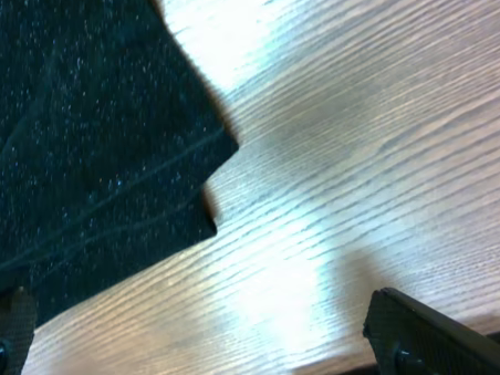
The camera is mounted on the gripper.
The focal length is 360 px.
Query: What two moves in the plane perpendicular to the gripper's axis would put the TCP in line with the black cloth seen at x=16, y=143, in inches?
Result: Left by 6.7 inches, then down by 1.5 inches
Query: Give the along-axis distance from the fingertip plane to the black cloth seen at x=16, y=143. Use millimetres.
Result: Around 234 millimetres
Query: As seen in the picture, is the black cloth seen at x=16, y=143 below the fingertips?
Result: No
